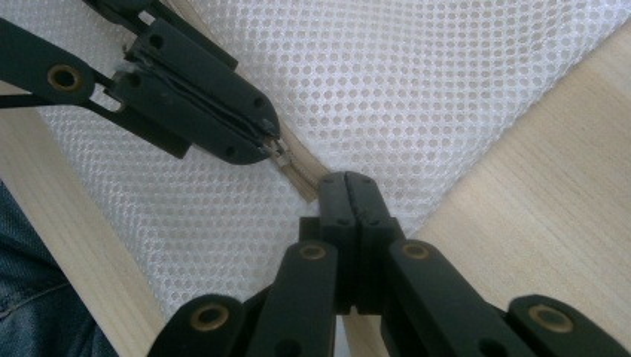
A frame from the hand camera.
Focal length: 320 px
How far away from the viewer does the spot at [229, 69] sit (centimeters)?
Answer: It's about 8.2 cm away.
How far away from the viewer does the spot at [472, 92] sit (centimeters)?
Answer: It's about 10.4 cm away.
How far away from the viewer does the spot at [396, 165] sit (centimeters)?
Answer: It's about 10.3 cm away.
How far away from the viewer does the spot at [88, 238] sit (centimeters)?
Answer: It's about 12.2 cm away.
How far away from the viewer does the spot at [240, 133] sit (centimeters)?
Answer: It's about 8.5 cm away.
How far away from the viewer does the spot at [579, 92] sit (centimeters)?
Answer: It's about 10.3 cm away.
